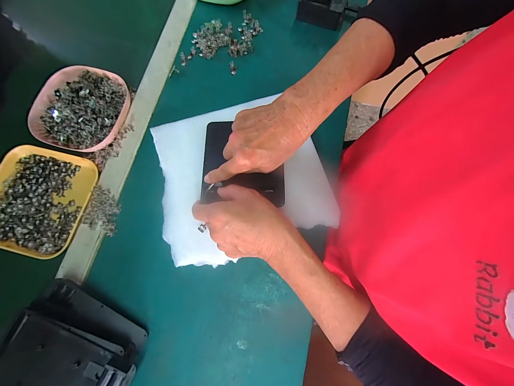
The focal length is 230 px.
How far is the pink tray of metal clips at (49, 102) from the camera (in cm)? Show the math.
Edge pixels: (30, 109), (130, 109)
Actual size: about 15.4 cm
Size in pixels = 130 - 30 = 100 px
Distance from the camera = focal length * actual size / size in pixels = 230 * 15.4 / 100 = 35.4 cm
